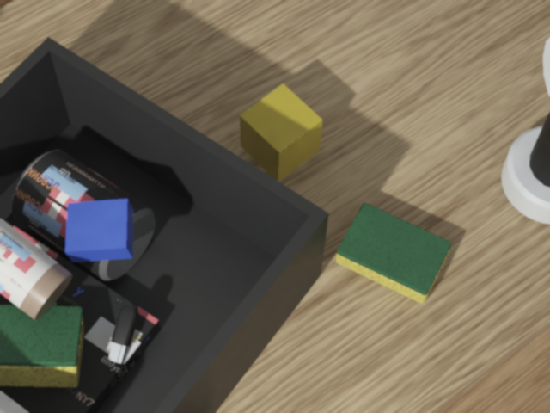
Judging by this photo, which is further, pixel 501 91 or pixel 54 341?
pixel 501 91

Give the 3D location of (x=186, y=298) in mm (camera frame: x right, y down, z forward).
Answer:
(-79, 83, 924)

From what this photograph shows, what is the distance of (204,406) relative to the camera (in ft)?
2.72

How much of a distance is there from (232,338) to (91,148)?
298 mm

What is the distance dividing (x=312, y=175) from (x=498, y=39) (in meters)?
0.26

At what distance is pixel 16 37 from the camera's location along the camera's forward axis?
3.486 feet

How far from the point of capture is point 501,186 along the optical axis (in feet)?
3.24

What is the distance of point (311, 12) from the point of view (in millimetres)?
1083

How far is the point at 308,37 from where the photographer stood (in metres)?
1.07

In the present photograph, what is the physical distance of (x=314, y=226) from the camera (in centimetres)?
82.8

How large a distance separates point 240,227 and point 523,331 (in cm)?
27.0

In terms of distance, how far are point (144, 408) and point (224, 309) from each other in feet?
0.37

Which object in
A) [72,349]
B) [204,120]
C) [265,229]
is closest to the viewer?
[72,349]

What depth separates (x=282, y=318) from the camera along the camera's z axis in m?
0.90

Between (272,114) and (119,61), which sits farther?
(119,61)

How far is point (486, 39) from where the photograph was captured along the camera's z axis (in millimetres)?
1070

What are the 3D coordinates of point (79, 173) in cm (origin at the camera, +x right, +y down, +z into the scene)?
(-17.1, -2.9, 90.4)
